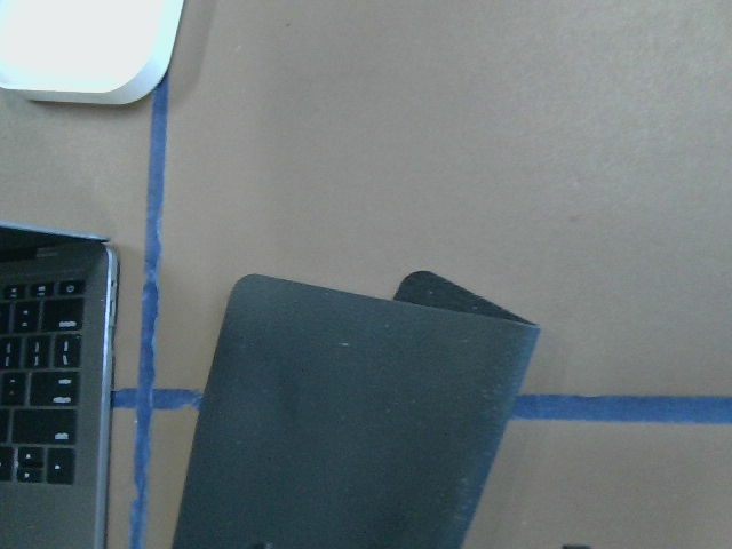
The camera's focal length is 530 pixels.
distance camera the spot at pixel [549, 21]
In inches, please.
9.1 inches
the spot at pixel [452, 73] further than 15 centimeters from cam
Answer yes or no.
yes
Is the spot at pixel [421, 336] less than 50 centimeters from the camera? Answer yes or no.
yes
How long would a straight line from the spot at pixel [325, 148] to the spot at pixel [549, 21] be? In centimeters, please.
11.4 centimeters
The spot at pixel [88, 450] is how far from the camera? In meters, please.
0.256 meters
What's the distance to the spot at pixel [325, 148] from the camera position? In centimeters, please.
25.1 centimeters
